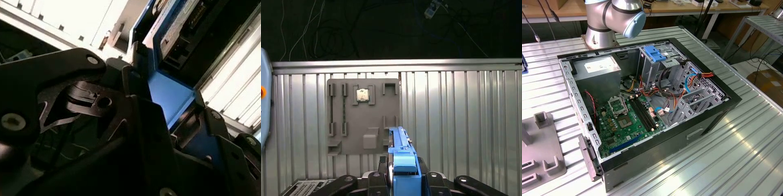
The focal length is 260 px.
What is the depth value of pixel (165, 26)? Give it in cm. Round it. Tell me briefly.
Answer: From where the picture was taken, pixel (165, 26) is about 15cm away.
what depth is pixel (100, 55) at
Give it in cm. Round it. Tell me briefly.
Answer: From the lens, pixel (100, 55) is about 49cm away.
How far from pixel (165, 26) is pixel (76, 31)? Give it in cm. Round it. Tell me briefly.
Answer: As the crow flies, pixel (76, 31) to pixel (165, 26) is 35cm.
